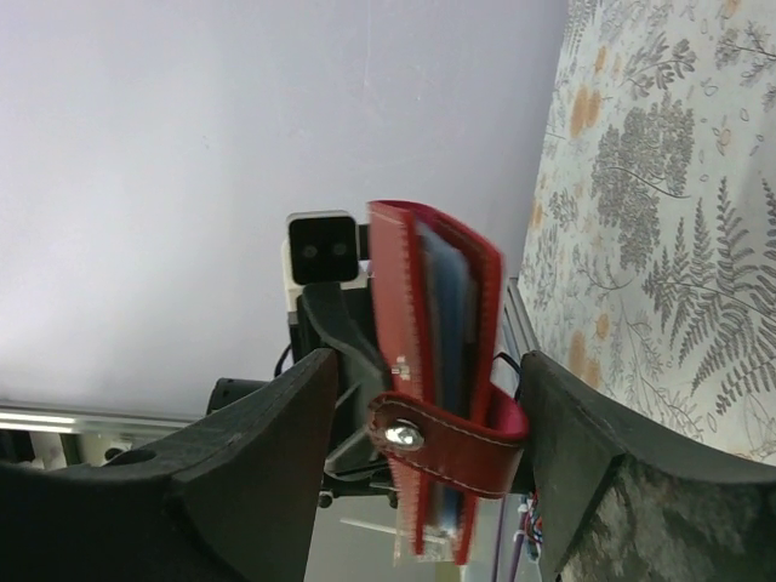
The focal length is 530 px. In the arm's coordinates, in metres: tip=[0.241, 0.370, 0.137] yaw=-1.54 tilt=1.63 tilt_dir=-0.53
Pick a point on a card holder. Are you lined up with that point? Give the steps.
Card holder: pixel (449, 449)
Where the gripper would land if lowered vertically: (427, 361)
Offset right in the image ~ -0.017 m (measured in the arm's xy plane; from this camera angle, the point appears right of the landing spot)
Offset up in the image ~ -0.017 m
Image right, in the arm's axes = (cos(yaw), sin(yaw)) = (cos(-1.54), sin(-1.54)) = (0.031, -1.000)
Image up, in the arm's axes = (-sin(yaw), cos(yaw)) = (1.000, 0.031)
Move = offset right * image right + offset up * image up = -0.017 * (0.031, -1.000) + (-0.017) * (1.000, 0.031) = (-0.018, 0.016) m
Goal = tip + move = (0.241, 0.370) + (-0.018, 0.016) = (0.223, 0.386) m
Length of the move = sqrt((-0.018)**2 + 0.016**2) = 0.024 m
Lined up (within 0.02 m)? 0.024 >= 0.02, so no
